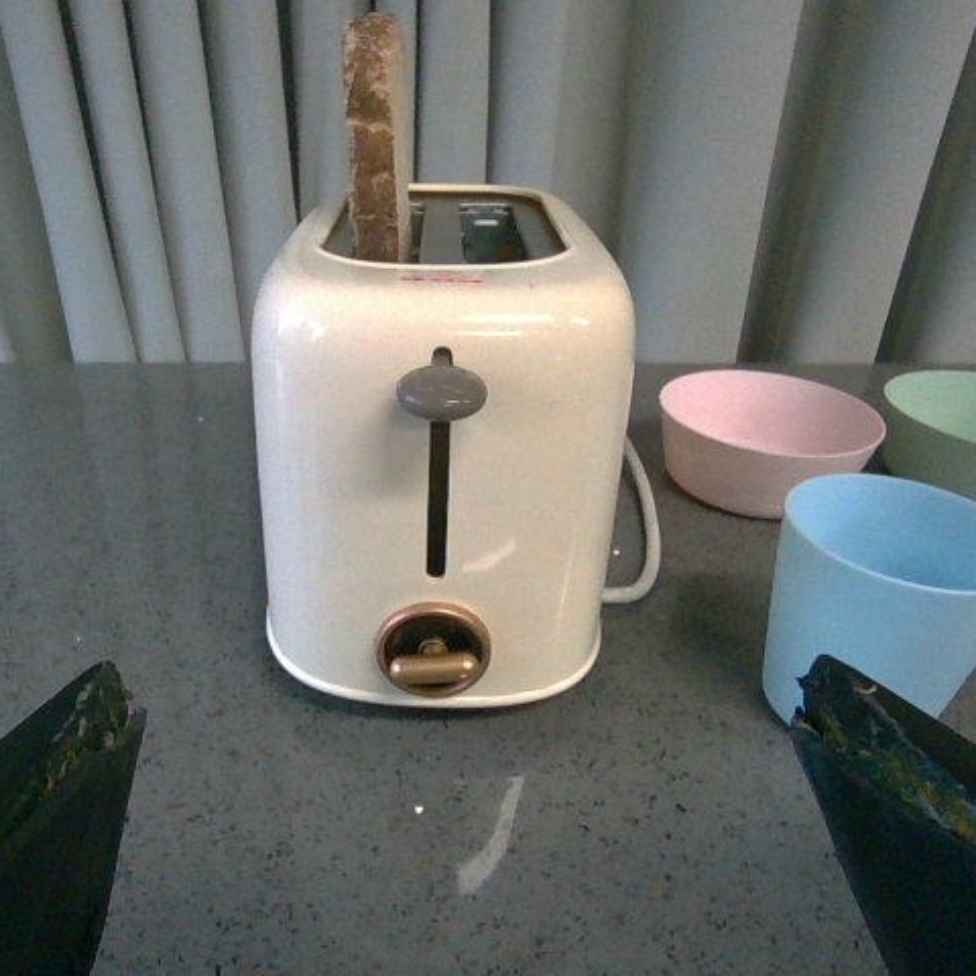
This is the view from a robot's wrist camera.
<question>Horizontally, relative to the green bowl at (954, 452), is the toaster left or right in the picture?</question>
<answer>left</answer>
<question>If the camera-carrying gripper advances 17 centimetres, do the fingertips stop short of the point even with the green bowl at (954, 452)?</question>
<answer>yes</answer>
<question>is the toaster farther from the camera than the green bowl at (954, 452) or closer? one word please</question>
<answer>closer</answer>
